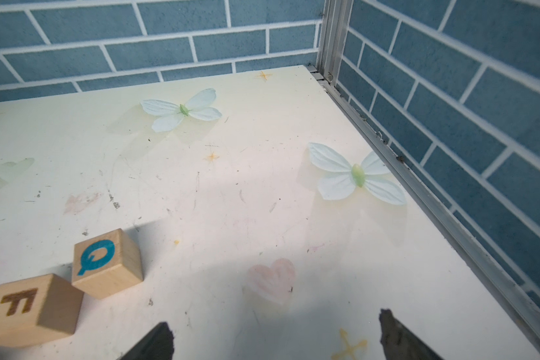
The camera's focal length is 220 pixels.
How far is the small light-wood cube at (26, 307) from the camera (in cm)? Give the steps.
Actual size: about 3.8 cm
Edge pixels: (21, 280), (34, 344)
Apparent size = sqrt((34 - 21)^2 + (344 - 280)^2) = 65 px
Distance = focal length * actual size / apparent size = 220 * 3.8 / 65 = 12.9 cm
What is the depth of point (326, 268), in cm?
17.6
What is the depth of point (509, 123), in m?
0.197
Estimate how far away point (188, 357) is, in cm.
13.9
